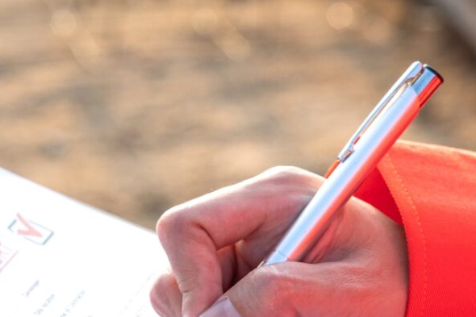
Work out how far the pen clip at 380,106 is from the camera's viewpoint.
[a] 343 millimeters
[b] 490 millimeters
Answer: [b] 490 millimeters
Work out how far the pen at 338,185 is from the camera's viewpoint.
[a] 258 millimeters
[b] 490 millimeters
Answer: [b] 490 millimeters
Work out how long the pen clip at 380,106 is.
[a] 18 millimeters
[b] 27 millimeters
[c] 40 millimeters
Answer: [c] 40 millimeters
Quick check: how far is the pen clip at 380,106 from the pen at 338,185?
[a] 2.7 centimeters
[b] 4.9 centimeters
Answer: [a] 2.7 centimeters
